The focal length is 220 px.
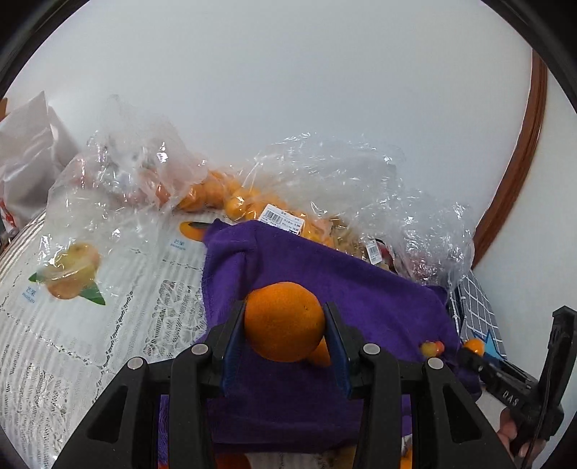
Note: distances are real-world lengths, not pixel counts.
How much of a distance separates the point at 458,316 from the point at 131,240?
1.674 feet

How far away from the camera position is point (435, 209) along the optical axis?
0.304 metres

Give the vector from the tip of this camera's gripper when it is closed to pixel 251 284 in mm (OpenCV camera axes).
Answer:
(-32, -3, 77)

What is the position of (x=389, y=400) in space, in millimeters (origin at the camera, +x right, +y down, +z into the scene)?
(31, 45, 49)

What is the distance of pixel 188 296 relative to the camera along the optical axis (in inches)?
6.95

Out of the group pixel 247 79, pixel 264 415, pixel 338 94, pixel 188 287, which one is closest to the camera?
pixel 264 415

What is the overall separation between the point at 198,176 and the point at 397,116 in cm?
36.9

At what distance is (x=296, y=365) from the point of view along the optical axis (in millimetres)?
162

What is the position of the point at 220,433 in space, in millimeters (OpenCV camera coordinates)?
(-32, 90, 78)

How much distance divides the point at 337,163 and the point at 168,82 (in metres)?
0.319

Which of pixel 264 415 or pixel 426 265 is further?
pixel 426 265

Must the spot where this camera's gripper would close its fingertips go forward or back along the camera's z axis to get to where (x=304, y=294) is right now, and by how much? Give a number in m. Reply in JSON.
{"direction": "back", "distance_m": 0.022}

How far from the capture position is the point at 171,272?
7.35 inches

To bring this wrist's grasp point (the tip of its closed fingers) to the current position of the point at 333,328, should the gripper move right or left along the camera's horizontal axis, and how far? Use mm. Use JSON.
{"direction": "right", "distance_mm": 22}

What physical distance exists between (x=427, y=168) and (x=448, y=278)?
243 mm

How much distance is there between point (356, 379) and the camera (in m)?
0.067

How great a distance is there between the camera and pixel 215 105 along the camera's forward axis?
0.288m

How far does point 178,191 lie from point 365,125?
329mm

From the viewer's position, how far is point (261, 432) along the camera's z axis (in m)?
0.086

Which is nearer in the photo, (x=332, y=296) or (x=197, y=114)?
(x=332, y=296)

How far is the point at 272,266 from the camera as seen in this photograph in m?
0.244

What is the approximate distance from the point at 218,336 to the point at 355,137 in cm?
38.6

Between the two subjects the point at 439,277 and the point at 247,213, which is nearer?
the point at 247,213

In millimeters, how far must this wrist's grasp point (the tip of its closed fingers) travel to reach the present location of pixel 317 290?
126

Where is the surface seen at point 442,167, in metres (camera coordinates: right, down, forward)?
(0.368, -0.193, 0.395)

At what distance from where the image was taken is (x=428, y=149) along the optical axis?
1.208 feet

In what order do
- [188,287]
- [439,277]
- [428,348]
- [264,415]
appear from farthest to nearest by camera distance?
[439,277]
[428,348]
[188,287]
[264,415]
